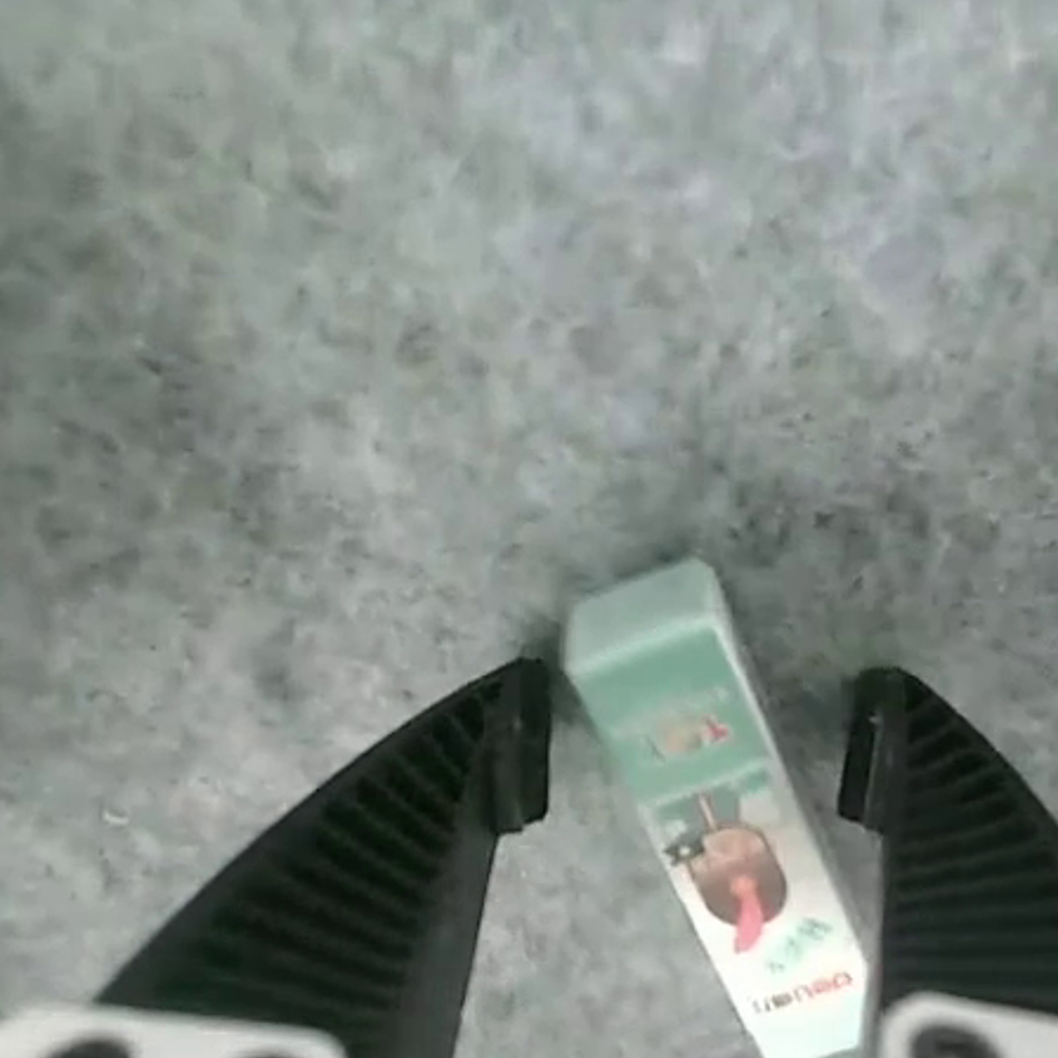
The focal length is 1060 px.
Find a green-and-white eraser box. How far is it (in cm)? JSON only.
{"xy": [652, 652], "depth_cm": 9.9}
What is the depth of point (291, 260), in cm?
10.5
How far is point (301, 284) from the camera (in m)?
0.105
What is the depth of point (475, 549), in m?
0.115
